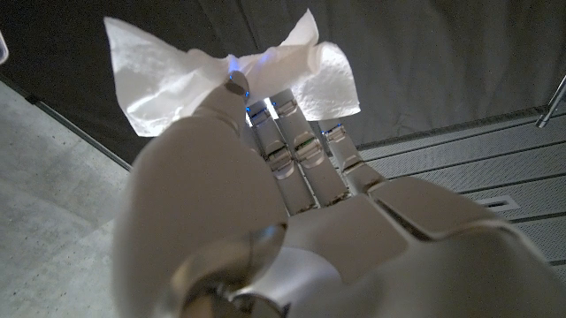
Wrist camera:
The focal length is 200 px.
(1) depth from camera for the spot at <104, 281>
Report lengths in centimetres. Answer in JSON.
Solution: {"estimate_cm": 79.0}
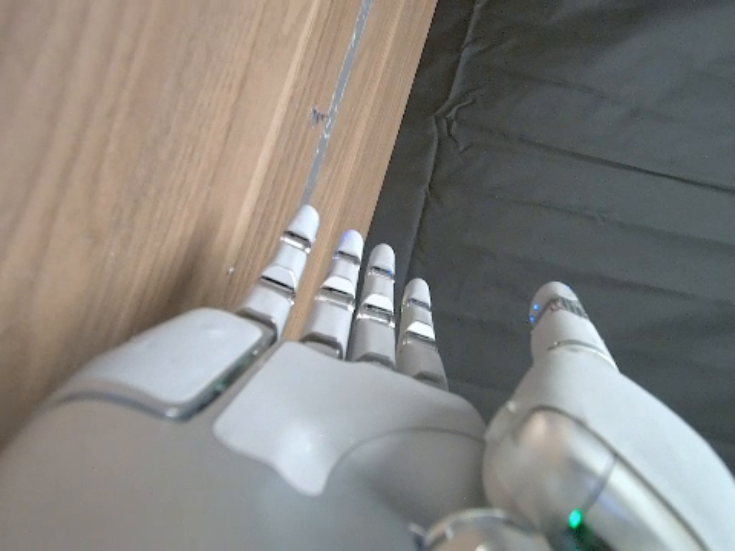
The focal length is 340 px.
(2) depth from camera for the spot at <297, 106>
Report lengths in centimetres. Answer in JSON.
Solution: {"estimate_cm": 26.5}
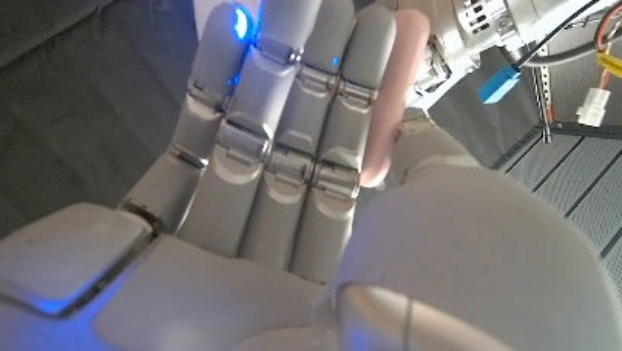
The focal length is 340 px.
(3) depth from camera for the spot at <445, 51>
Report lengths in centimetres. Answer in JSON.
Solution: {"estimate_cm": 23.2}
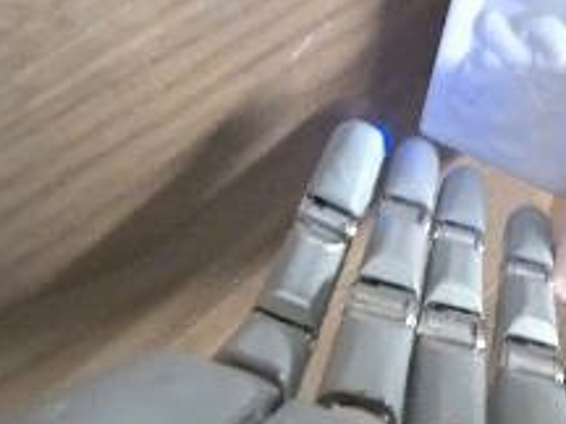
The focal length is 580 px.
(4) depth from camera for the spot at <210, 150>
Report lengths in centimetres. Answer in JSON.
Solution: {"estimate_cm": 18.8}
